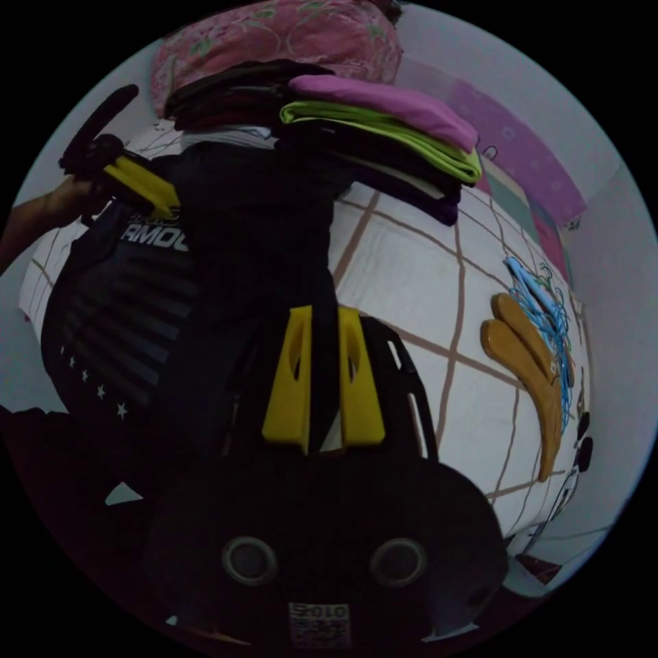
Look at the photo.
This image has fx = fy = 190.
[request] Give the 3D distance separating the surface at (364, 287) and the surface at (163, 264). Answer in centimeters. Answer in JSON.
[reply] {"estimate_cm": 37.5}
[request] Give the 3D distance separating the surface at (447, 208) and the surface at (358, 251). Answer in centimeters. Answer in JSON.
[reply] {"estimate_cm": 33.0}
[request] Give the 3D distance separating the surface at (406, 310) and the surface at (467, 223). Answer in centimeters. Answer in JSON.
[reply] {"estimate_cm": 47.8}
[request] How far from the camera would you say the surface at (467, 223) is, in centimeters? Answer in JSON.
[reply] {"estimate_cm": 46.1}
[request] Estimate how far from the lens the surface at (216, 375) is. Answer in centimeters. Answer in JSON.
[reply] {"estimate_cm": 24.1}
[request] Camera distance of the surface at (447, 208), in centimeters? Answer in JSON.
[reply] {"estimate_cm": 38.7}
